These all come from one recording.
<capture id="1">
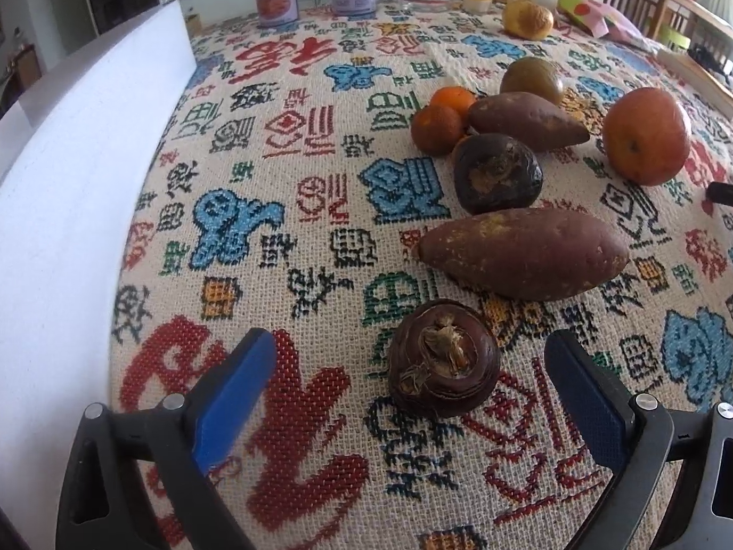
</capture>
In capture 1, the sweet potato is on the right.
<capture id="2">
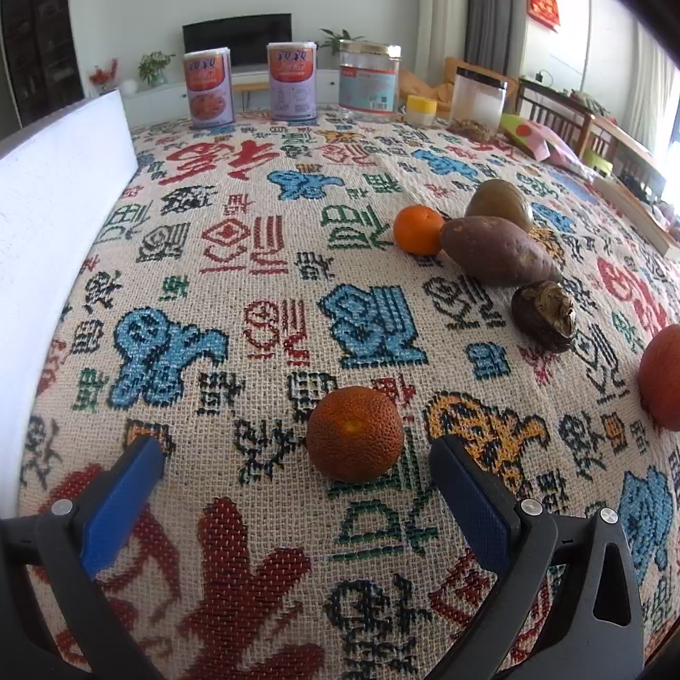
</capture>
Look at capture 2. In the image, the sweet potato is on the right.
